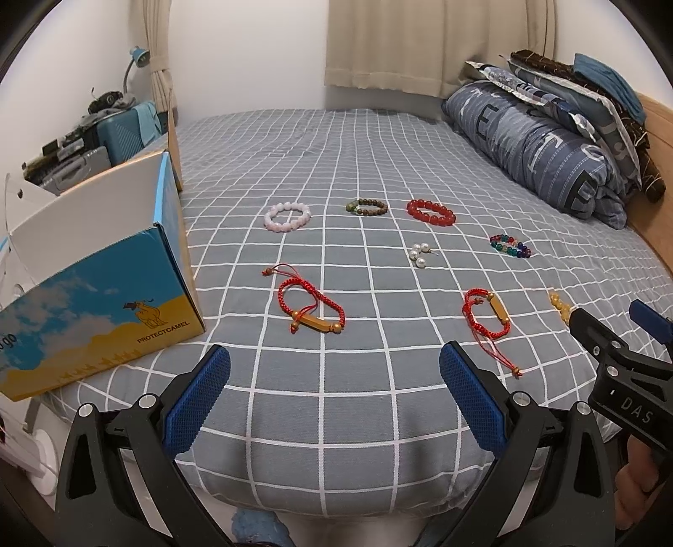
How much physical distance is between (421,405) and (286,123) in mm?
1097

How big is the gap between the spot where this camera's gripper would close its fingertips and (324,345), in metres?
0.07

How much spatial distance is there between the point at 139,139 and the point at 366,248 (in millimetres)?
1257

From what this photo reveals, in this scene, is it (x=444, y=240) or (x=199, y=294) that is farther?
(x=444, y=240)

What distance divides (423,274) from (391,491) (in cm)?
21.5

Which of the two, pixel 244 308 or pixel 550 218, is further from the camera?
pixel 550 218

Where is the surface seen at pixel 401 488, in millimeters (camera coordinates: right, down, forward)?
(43, 134, 119)

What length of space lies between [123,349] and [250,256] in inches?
6.87

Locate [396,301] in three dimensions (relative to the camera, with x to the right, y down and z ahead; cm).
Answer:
(5.9, 2.4, 24.1)

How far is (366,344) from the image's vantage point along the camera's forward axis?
7.83 inches

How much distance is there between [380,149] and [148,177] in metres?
0.67

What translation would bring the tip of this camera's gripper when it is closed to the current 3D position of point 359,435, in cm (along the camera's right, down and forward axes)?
(1.6, 6.8, 1.4)

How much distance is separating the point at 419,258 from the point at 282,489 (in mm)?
258

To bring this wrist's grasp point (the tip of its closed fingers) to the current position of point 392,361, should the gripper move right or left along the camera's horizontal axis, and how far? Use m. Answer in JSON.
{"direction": "right", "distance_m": 0.044}

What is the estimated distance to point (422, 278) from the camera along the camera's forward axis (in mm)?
267

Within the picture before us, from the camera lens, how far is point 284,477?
0.409 feet

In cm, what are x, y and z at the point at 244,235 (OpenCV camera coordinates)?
(-11.6, -5.2, 31.8)

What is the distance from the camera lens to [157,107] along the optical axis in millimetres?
861

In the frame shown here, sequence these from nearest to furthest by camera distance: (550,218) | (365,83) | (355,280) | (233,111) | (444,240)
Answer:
(355,280)
(444,240)
(550,218)
(365,83)
(233,111)

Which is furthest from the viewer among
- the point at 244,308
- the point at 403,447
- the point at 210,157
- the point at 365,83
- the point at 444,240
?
the point at 365,83

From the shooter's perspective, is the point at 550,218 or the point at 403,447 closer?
the point at 403,447

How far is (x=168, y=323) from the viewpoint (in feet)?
0.59

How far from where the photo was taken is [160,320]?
0.17 m

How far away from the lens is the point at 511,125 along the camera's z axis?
0.57m

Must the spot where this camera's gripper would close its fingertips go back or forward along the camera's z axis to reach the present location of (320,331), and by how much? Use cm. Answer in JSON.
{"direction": "forward", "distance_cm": 7.8}

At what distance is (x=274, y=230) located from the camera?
1.072 ft

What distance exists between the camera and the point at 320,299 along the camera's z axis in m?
0.24
